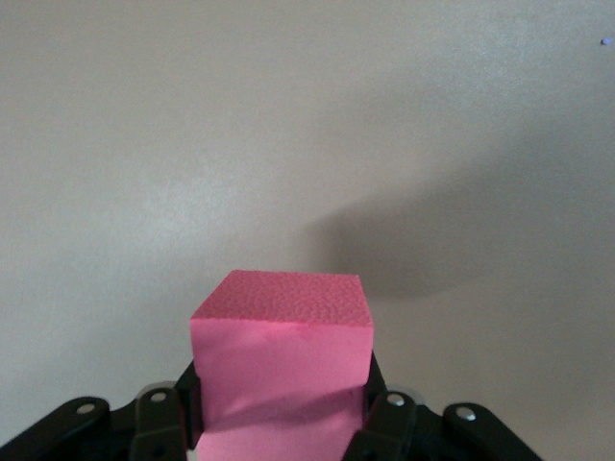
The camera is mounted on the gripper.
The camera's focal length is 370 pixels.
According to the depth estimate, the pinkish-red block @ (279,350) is 0.122 m from the camera.
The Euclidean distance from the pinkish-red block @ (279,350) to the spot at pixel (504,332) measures 0.206 m.
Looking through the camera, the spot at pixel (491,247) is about 0.250 m away.
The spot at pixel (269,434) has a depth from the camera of 0.129 m.
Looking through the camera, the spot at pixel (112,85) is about 0.244 m away.
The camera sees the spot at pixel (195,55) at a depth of 0.237 m.
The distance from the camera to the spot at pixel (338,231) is 0.254 m.
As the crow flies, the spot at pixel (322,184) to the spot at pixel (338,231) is 0.034 m.
